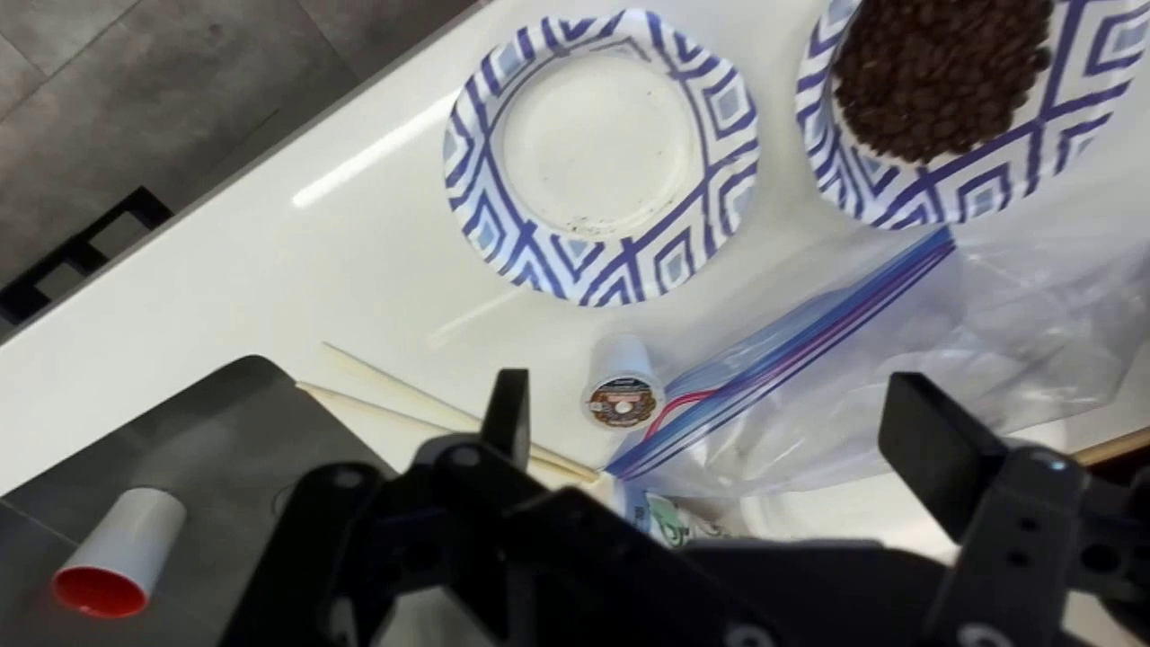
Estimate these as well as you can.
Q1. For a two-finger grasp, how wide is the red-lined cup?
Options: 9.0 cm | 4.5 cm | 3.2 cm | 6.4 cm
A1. 9.0 cm

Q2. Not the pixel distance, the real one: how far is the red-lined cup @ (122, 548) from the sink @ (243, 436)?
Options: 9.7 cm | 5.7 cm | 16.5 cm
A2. 16.5 cm

